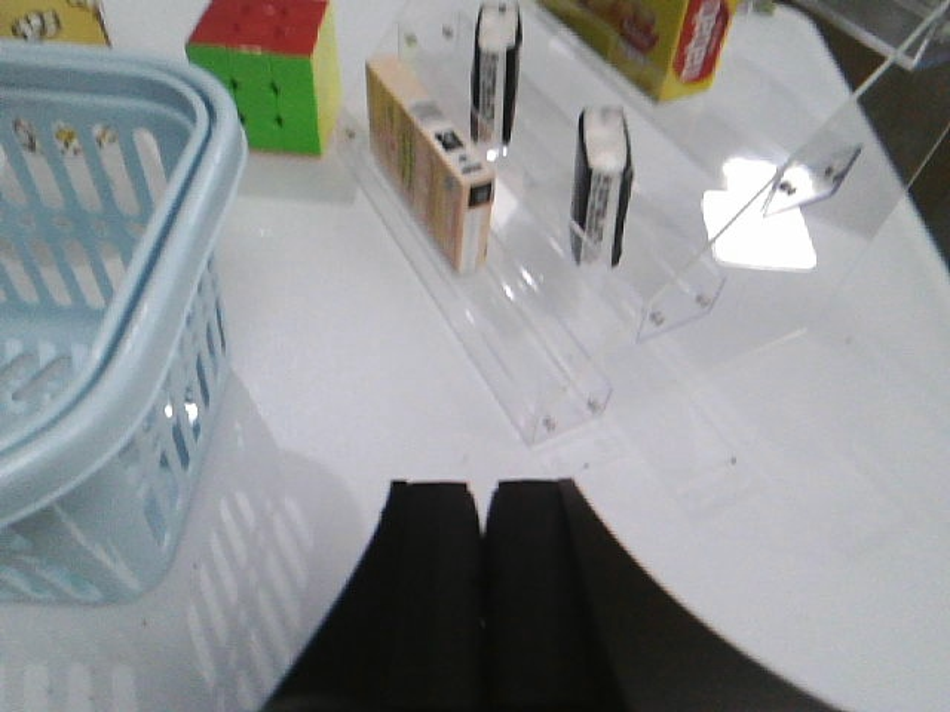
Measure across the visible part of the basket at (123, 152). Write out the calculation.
Actual size: about 24.9 cm
Opposite edges: (123, 54), (123, 600)
Apparent size = 600 - 54 = 546 px
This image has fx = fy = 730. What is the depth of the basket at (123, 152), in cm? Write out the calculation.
Distance from the camera = focal length * actual size / apparent size = 730 * 24.9 / 546 = 33.3 cm
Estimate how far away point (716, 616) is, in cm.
37.6
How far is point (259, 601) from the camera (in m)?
0.363
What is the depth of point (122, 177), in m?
0.380
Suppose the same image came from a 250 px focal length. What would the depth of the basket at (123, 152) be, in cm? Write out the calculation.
Distance from the camera = focal length * actual size / apparent size = 250 * 24.9 / 546 = 11.4 cm
